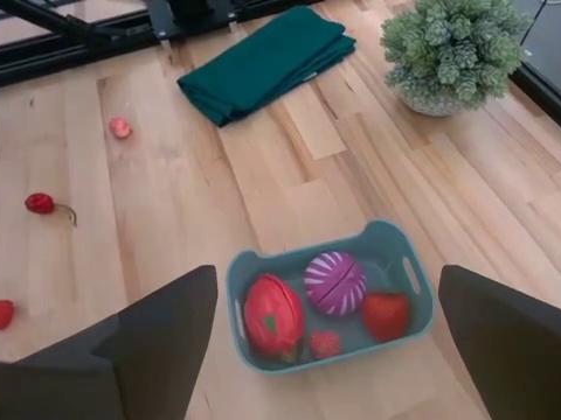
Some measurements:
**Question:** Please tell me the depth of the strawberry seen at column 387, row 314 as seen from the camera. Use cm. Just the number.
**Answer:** 30.9

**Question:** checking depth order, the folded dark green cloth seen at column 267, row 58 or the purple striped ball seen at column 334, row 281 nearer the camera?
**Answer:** purple striped ball

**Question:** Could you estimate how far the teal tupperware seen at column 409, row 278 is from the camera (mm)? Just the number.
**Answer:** 319

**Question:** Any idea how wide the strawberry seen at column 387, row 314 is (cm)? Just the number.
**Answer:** 3.9

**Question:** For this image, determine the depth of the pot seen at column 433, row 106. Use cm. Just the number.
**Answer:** 43.4

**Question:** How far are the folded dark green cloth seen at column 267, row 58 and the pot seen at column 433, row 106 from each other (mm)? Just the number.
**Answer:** 234

